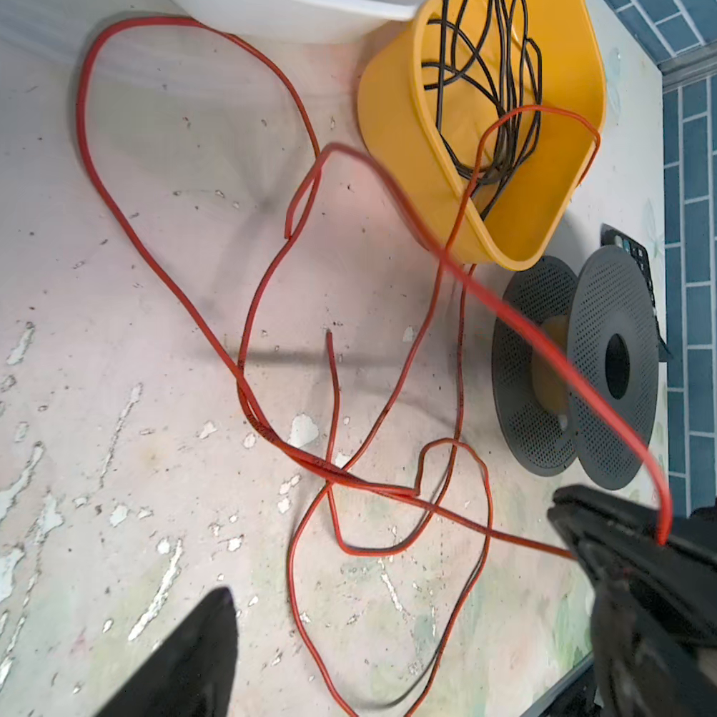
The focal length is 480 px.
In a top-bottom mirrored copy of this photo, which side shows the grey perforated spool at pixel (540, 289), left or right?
Right
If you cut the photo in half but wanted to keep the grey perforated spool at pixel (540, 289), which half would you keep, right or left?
Right
